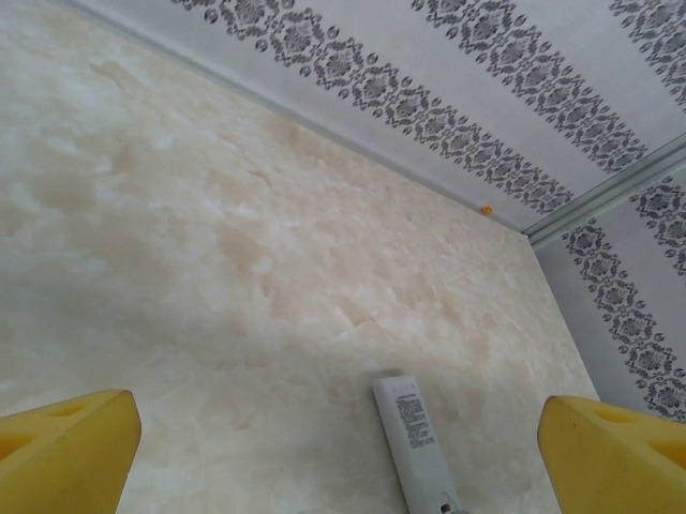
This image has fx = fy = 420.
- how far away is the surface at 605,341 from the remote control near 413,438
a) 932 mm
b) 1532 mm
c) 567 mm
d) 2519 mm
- c) 567 mm
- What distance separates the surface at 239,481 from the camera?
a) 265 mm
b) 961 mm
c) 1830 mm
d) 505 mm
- a) 265 mm
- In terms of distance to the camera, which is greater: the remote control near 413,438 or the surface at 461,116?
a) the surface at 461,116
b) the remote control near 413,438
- a) the surface at 461,116
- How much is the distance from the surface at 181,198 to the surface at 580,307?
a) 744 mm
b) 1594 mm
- a) 744 mm
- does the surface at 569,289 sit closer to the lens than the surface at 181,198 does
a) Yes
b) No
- b) No
